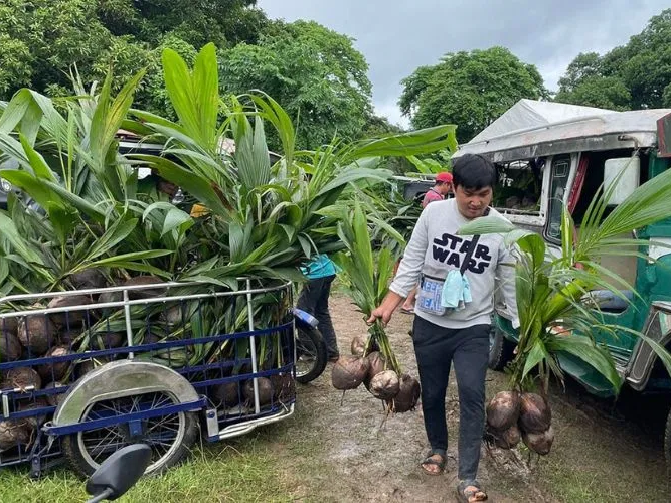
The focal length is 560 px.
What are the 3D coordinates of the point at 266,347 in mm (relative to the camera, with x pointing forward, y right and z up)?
(3149, -389, -538)

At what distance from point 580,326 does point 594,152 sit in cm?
161

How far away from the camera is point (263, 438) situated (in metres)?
3.32

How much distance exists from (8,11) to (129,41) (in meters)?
2.89

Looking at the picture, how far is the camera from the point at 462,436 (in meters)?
2.66

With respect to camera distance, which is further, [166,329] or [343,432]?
[343,432]

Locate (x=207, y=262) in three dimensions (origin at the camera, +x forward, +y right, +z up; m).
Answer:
(3.03, -0.69, -0.06)

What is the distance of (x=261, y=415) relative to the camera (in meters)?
3.13

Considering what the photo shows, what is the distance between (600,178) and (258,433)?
2814 millimetres

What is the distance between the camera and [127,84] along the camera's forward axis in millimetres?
2773

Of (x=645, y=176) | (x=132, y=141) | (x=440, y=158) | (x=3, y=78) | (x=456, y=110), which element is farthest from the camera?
(x=456, y=110)

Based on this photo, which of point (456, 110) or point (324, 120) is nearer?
point (324, 120)

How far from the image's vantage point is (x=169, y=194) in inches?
126

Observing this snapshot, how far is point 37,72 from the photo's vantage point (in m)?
11.7

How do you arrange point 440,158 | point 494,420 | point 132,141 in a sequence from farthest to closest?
1. point 440,158
2. point 132,141
3. point 494,420

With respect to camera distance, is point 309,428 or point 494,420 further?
point 309,428

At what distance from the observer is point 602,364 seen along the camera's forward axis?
2441 mm

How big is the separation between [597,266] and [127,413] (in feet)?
7.46

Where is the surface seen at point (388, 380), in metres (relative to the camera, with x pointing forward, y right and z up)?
(2.76, 0.26, -0.63)

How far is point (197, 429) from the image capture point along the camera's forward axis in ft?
9.74

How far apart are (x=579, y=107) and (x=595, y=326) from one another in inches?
295

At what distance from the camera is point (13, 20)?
11.3 meters

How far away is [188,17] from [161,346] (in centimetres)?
1529
